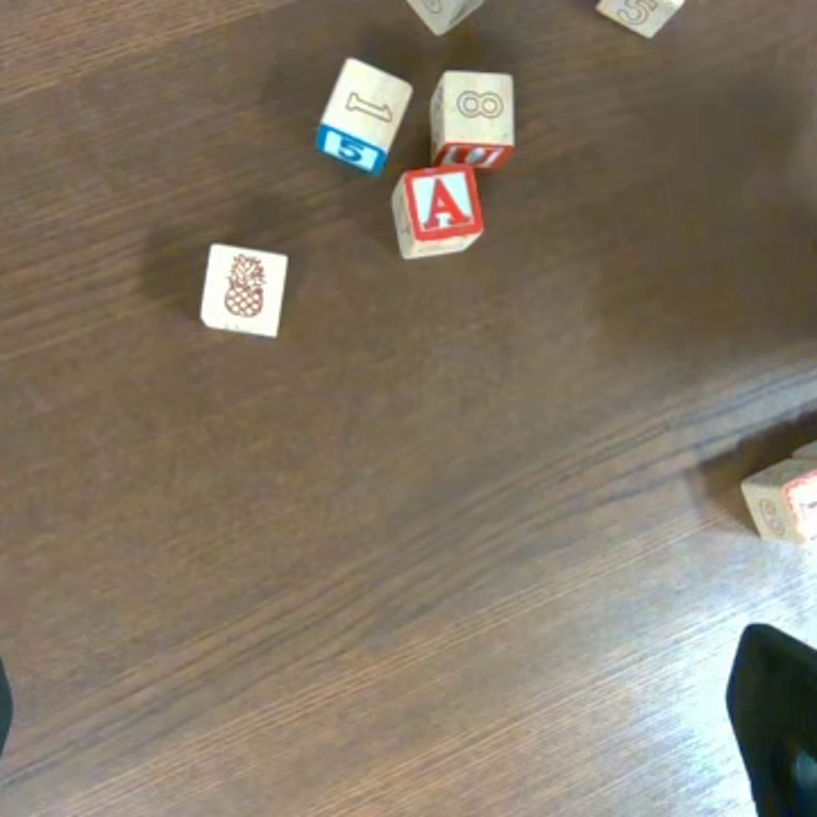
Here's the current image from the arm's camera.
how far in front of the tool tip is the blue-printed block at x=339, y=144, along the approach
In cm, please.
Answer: 26 centimeters
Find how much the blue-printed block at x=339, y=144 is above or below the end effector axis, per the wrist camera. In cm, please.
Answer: Up 4 centimeters
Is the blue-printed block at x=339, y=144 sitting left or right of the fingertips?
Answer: Left
